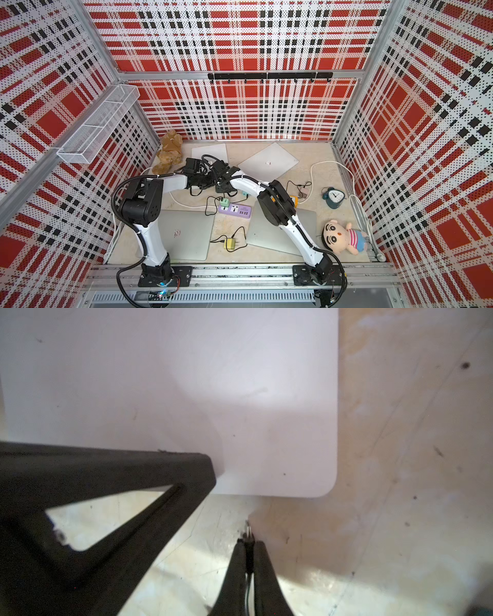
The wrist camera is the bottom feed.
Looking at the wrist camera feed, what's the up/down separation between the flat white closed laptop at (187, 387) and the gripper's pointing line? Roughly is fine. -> up by 8 centimetres
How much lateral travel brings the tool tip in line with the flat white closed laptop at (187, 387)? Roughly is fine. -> left by 3 centimetres
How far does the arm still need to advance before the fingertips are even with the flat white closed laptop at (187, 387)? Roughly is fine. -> approx. 3 centimetres
